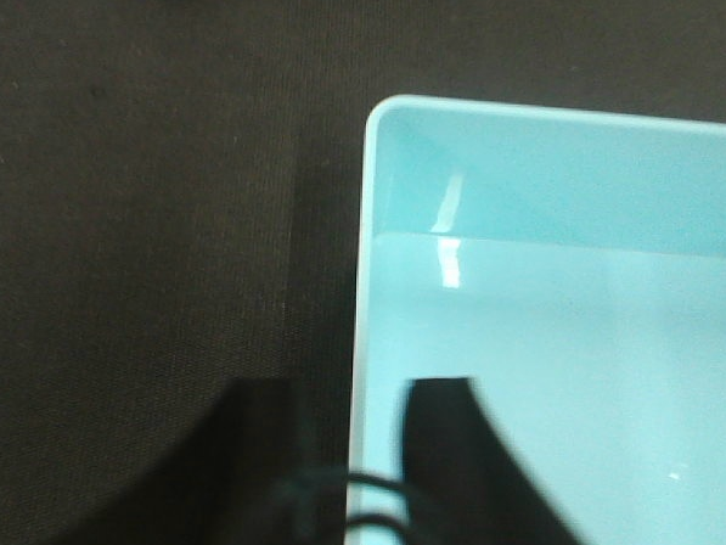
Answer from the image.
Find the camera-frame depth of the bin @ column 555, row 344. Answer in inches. Approximately 11.9 inches
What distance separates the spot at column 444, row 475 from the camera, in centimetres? Approximately 8.7 centimetres
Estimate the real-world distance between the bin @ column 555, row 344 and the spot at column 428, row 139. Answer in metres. Approximately 0.131 metres
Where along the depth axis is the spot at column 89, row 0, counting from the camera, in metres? Approximately 0.350 metres
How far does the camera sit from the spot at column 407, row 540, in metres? Approximately 0.085 metres
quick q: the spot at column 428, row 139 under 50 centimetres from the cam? Yes
